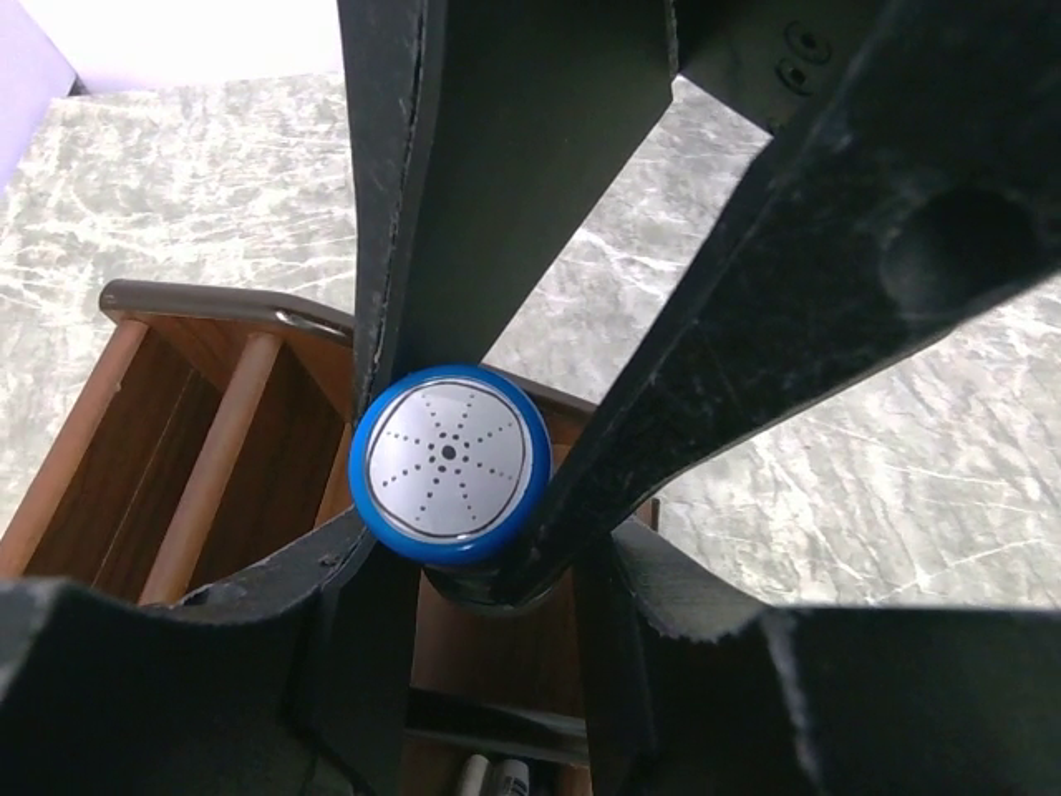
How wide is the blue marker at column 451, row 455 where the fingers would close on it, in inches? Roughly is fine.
~1 inch

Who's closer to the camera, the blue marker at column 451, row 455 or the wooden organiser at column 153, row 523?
the blue marker

